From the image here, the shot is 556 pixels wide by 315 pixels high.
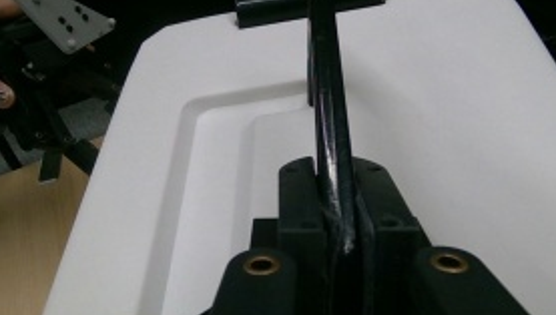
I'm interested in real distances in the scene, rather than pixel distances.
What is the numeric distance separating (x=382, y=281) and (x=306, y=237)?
1.5 centimetres

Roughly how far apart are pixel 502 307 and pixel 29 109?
1.177 ft

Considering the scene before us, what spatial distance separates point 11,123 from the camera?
33.9cm

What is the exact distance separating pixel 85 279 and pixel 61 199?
0.320 meters

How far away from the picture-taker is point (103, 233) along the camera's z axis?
189 millimetres

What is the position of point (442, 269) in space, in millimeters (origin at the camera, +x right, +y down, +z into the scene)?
(26, 18, 67)

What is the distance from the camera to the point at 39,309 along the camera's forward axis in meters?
0.378

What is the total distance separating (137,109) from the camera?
0.237 meters

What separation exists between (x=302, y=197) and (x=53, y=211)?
1.421 ft

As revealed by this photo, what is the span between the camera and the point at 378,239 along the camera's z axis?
72 mm

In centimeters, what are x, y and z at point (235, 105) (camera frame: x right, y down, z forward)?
(-2.2, -2.8, 23.4)

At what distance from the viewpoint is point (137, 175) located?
0.206 meters

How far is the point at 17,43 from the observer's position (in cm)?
33.0

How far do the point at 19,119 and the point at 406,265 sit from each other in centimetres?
34.5

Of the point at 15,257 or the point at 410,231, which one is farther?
the point at 15,257

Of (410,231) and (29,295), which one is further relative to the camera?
(29,295)

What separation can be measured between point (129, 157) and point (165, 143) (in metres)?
0.018

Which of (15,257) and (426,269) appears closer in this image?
(426,269)

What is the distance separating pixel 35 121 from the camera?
33.9 cm

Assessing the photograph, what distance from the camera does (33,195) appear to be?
468mm

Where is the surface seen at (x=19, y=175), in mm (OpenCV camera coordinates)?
(-287, 20, 492)
